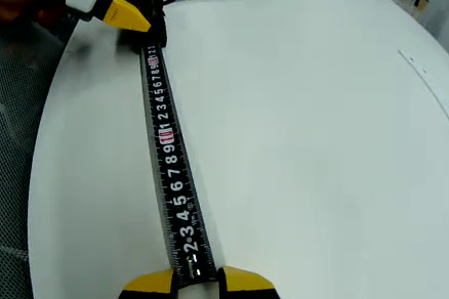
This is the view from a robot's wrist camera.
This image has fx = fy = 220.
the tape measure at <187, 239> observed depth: 12 cm
